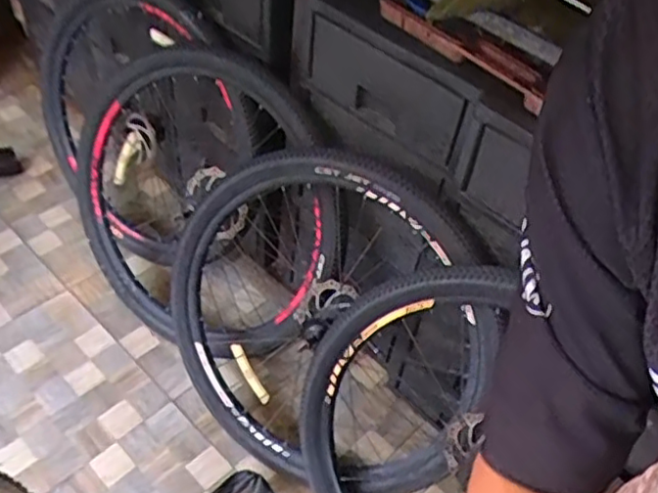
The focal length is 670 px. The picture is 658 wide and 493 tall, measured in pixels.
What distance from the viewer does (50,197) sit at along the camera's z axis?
1.83 m

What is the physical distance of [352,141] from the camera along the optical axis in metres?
1.17

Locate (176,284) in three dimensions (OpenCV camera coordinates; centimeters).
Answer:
(-30.2, 7.5, 133.3)

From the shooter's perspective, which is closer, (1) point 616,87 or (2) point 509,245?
(1) point 616,87

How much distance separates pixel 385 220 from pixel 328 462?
43.3 cm

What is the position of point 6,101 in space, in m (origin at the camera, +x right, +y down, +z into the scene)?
(-1.054, -0.475, 2.193)

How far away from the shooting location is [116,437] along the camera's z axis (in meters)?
1.35

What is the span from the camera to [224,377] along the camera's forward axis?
1345 mm

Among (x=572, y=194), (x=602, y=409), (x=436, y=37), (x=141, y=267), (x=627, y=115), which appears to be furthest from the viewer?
(x=141, y=267)

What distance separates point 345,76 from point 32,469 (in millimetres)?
937

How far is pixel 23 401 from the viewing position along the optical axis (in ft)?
4.52

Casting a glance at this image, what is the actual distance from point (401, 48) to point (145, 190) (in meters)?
0.96

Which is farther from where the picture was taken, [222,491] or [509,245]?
[222,491]

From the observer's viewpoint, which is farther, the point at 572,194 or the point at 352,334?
the point at 352,334

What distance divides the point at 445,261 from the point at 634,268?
78.1 centimetres

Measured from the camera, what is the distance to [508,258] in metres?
0.98

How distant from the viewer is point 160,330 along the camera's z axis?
149.5cm

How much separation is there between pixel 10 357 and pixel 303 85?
85.7 cm

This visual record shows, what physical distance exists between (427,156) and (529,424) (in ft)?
2.43

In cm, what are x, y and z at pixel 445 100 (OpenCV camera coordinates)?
(17.2, -21.7, 99.6)

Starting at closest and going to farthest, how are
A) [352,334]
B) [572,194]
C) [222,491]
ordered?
[572,194]
[352,334]
[222,491]

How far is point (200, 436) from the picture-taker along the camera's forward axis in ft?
4.46

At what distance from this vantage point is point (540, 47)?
800mm
